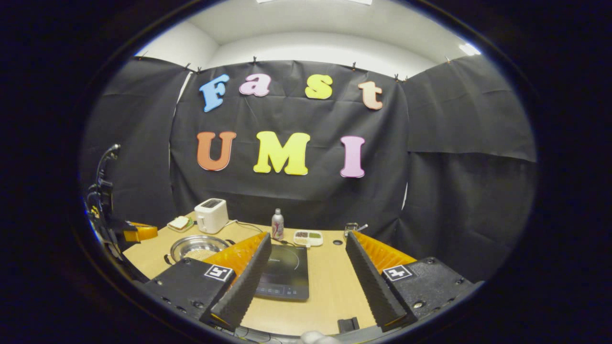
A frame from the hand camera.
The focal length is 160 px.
distance from camera to the spot at pixel column 264, row 177?
A. 0.99m
B. 0.61m
Answer:
A. 0.99m
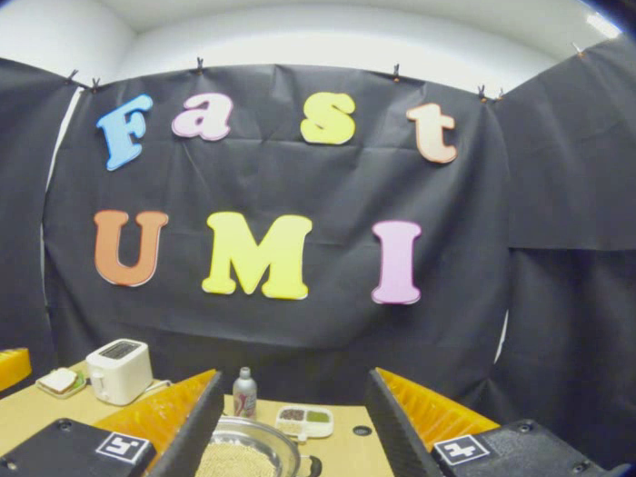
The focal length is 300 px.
distance from camera to the spot at pixel column 353, row 54?
A. 1.16m
B. 2.35m
C. 9.68m
D. 4.77m
Answer:
A. 1.16m
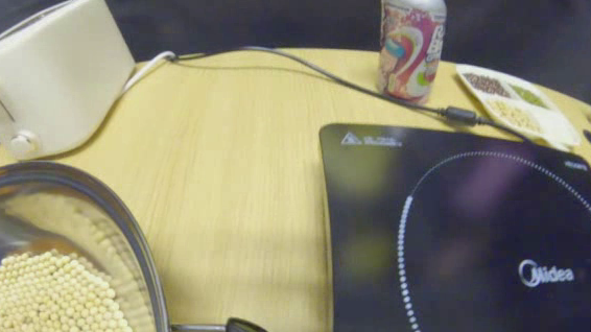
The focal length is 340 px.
distance from camera to the spot at pixel column 325, row 262?
A. 0.33m
B. 0.52m
C. 0.21m
Answer:
C. 0.21m
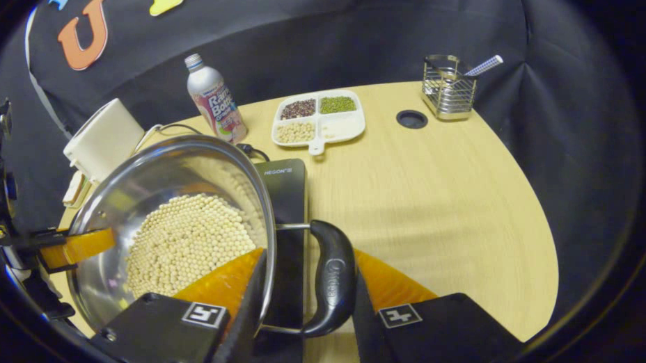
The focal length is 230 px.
distance from camera to the spot at pixel column 179, row 108?
A. 0.55m
B. 0.13m
C. 0.07m
D. 0.27m
Answer:
A. 0.55m
